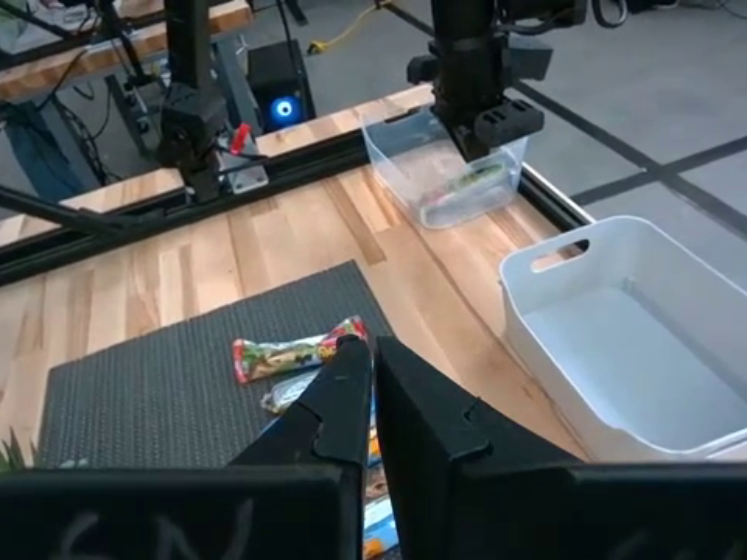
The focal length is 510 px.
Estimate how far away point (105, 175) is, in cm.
179.4
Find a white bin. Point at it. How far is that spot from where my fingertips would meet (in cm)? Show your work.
Where the fingertips would meet: pixel (379, 361), depth: about 10.9 cm
White bin: pixel (682, 378), depth: about 40.0 cm
Forward = object depth - fingertip depth = 40.0 - 10.9 = 29.1 cm
Right of the fingertips: about 27.0 cm
Down from the fingertips: about 6.4 cm
Total distance = sqrt(forward^2 + right^2 + down^2) = sqrt(29.1^2 + 27.0^2 + 6.4^2) = 40.2 cm
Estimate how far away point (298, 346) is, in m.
0.485
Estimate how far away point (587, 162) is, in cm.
203.1
